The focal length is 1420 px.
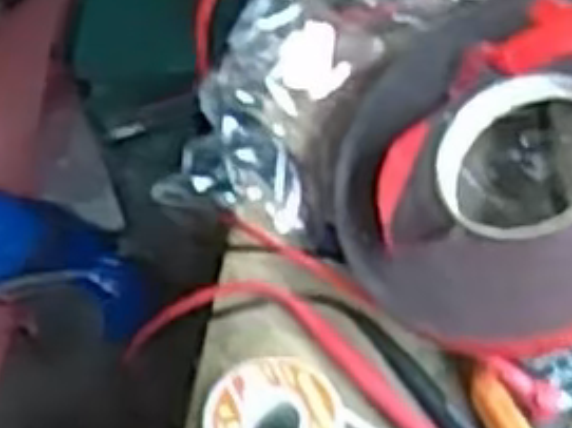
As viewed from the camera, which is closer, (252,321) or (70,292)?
(252,321)

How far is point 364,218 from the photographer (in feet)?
2.02

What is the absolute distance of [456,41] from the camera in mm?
618

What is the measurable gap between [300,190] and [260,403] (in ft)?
0.36

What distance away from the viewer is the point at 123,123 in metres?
1.38

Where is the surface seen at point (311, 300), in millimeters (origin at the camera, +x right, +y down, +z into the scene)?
(11, 38, 629)

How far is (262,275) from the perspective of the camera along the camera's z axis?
0.64 metres

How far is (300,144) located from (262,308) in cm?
8.5

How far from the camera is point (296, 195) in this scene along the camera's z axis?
633mm

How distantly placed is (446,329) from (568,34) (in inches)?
5.45

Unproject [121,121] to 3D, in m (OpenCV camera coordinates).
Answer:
(-0.155, -0.087, 1.378)

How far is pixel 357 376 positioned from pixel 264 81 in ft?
0.45

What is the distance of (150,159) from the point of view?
53.97 inches

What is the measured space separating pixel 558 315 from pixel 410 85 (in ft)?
0.43

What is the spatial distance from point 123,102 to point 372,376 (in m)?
0.81

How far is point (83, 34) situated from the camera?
4.550 feet

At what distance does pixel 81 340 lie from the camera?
1.34 m

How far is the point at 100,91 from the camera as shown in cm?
137.8

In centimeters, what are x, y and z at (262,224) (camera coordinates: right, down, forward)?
(-1.0, 0.5, 63.2)
